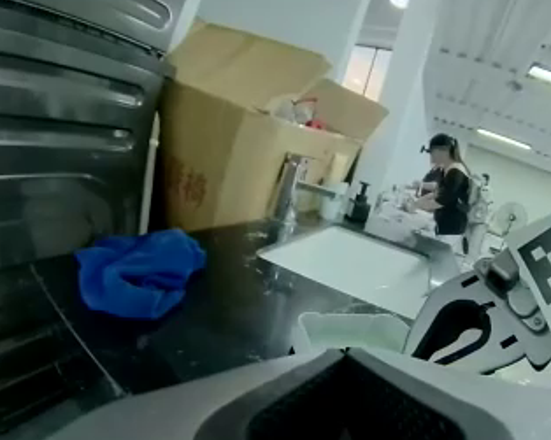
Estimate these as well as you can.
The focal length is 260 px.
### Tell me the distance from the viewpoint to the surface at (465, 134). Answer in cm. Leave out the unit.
401.6

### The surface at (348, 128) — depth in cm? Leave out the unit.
103.2

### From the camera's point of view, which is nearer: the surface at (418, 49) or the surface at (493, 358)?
surface at (493, 358)

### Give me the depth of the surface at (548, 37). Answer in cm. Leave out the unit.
137.5

